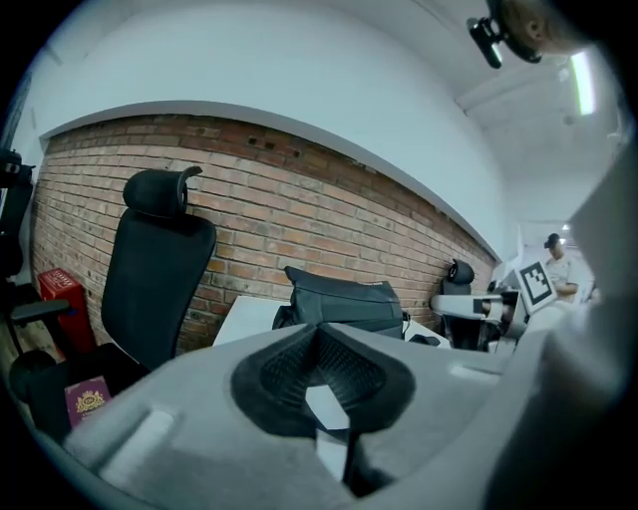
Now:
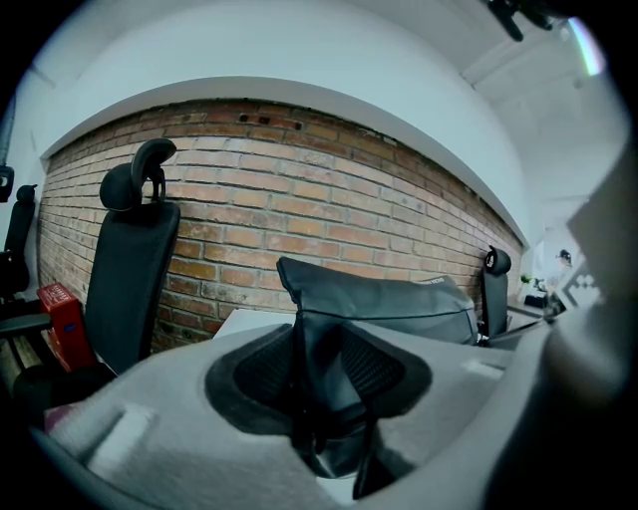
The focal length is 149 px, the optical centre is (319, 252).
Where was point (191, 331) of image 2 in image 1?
[199, 313]
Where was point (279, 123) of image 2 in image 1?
[282, 149]
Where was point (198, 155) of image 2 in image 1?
[213, 170]
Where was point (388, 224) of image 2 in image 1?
[360, 238]
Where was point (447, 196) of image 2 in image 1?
[415, 216]
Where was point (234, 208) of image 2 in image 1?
[243, 218]
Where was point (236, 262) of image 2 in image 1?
[242, 260]
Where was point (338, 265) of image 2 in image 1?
[318, 267]
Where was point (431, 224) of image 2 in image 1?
[397, 239]
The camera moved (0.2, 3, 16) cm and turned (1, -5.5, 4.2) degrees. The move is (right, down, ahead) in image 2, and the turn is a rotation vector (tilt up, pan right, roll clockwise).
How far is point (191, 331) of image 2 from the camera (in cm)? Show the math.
Same point in image 1: (199, 313)
Lens distortion: too large to triangulate
Estimated depth ≈ 38.0 cm
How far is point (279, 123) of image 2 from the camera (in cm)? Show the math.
Same point in image 1: (282, 149)
Lens distortion: too large to triangulate
Estimated depth ≈ 40.7 cm
